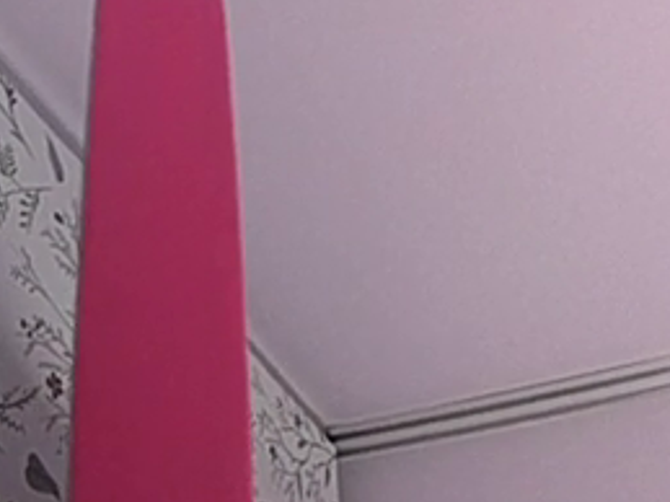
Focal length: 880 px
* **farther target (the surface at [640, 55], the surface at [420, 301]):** the surface at [420, 301]
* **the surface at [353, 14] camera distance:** 50.6 cm
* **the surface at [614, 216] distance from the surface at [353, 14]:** 30.9 cm
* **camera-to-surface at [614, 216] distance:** 69.9 cm
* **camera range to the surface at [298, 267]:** 71.5 cm
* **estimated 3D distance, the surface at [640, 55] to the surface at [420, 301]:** 31.1 cm
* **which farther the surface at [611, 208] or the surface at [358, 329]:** the surface at [358, 329]
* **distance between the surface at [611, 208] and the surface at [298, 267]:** 25.9 cm
